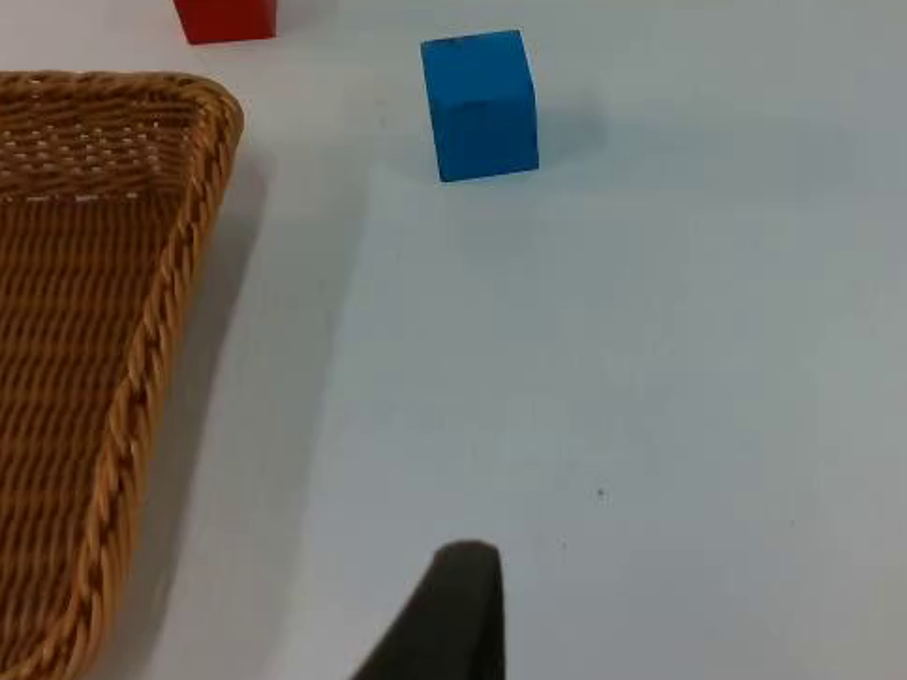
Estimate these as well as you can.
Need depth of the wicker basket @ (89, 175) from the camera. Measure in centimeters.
54.2 centimeters from the camera.
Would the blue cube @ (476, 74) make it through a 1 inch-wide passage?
no
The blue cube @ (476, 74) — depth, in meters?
0.533 meters, roughly.
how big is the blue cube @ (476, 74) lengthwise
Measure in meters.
Roughly 0.067 meters at its longest.
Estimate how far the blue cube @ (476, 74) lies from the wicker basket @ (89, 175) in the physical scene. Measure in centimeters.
My estimate is 18.8 centimeters.
